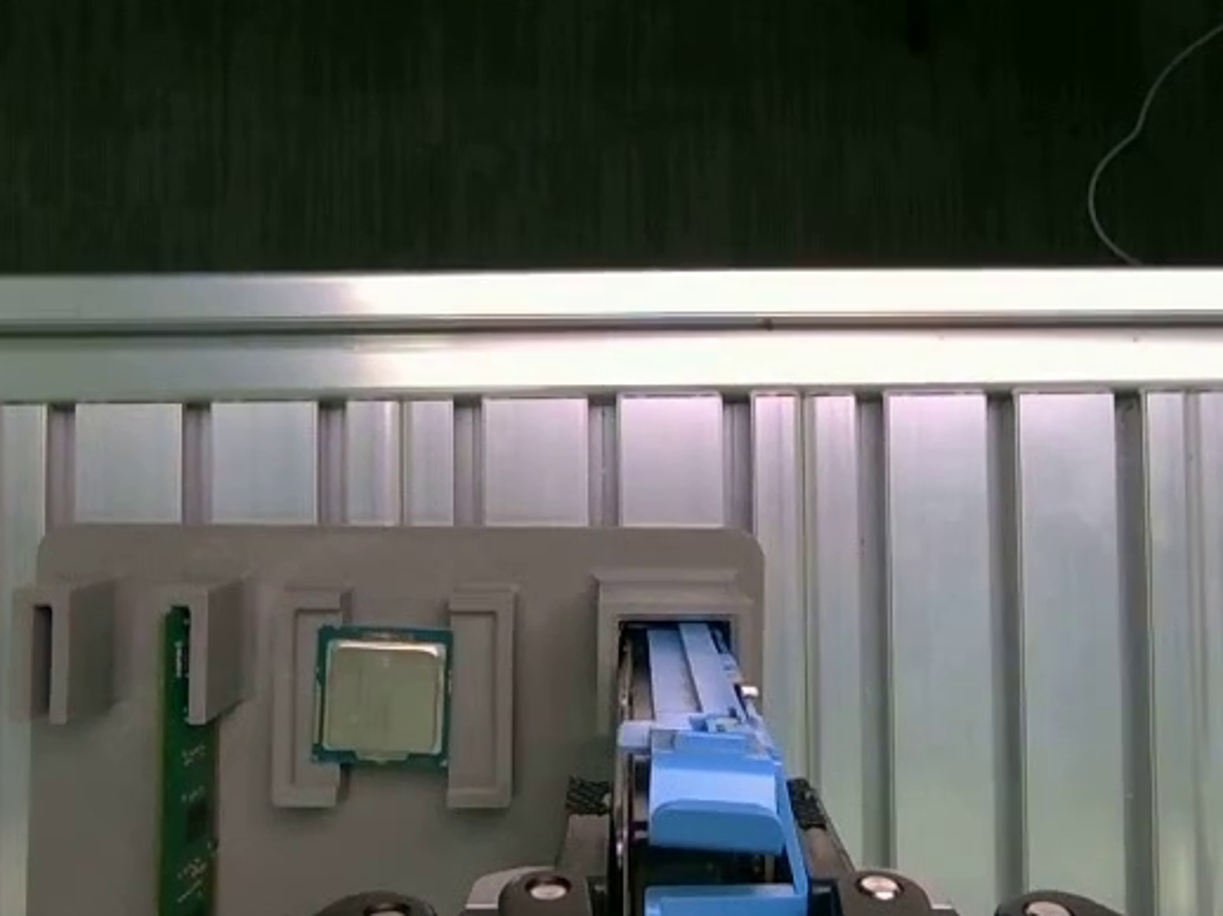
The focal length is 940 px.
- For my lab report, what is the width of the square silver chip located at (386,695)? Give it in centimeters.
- 3.7 centimeters
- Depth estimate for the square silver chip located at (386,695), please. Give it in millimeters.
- 250 millimeters
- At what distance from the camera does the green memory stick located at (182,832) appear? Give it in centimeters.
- 24.3 centimeters
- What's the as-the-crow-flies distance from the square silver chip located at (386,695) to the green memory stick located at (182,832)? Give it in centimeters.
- 6.2 centimeters
